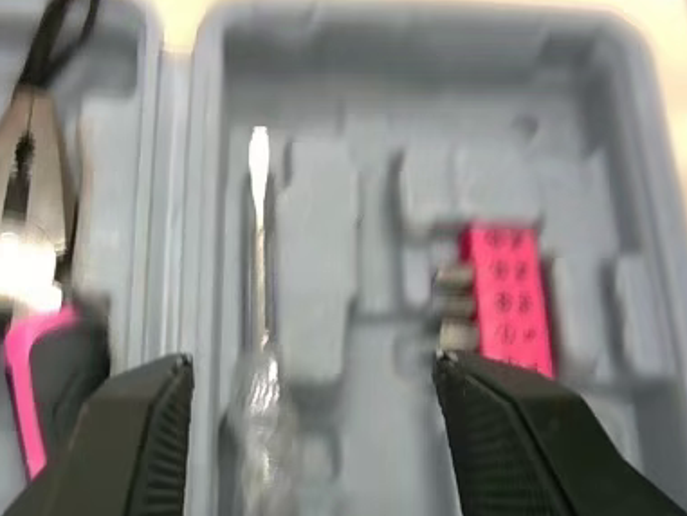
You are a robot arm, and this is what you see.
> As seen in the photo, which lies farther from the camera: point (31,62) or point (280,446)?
point (31,62)
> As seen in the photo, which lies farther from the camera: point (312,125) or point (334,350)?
point (312,125)
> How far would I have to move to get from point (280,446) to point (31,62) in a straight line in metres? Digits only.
0.113
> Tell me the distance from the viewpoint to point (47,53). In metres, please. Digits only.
0.176
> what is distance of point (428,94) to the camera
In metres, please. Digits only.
0.194
